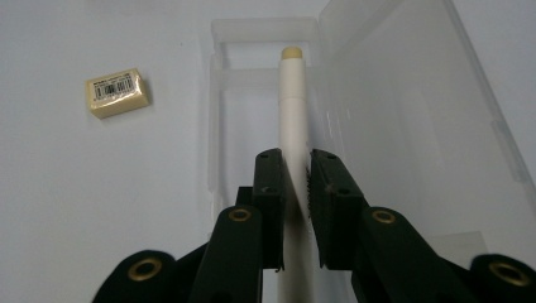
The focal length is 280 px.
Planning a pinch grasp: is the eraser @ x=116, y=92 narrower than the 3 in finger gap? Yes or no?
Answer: Yes.
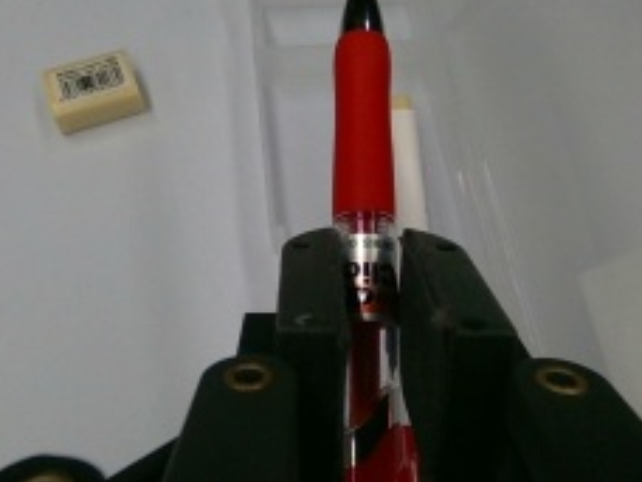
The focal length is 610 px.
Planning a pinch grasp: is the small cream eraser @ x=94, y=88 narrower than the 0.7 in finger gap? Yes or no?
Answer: No.
